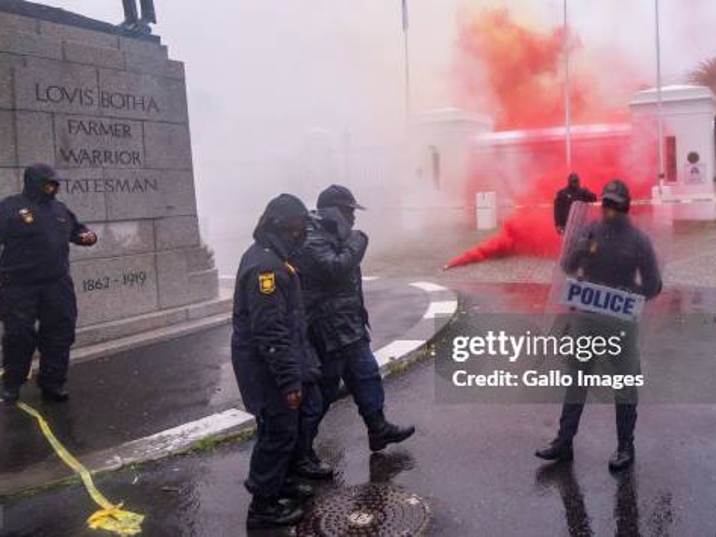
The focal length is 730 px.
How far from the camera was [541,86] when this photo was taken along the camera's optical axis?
2580 cm

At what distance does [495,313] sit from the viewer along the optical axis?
324 inches

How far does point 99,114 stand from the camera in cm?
729

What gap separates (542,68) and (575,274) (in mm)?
23565

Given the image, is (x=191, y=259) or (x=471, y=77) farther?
(x=471, y=77)

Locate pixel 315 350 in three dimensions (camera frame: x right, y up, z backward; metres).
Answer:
(-0.24, -0.46, -4.10)

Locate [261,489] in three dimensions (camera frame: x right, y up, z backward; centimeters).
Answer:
(-44, -101, -333)

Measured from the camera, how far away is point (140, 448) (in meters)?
4.31

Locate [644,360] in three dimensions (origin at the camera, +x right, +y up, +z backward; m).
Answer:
(2.37, -0.76, -6.06)

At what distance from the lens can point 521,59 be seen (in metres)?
26.0

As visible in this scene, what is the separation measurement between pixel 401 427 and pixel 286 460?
4.26ft

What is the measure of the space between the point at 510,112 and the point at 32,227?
22.8m

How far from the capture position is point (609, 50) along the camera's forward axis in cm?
2709

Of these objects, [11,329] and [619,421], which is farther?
[11,329]

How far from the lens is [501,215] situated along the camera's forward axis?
1739cm

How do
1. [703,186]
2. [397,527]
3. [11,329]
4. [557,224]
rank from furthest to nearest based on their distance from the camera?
1. [703,186]
2. [557,224]
3. [11,329]
4. [397,527]

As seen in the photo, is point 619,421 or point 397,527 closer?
point 397,527

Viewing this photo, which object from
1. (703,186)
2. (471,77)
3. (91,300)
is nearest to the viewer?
(91,300)

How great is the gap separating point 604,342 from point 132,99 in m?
5.64

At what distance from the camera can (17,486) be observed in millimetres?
3825

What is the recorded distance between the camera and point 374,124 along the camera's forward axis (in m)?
25.8

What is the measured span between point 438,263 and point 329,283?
8956 mm

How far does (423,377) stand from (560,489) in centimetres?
223
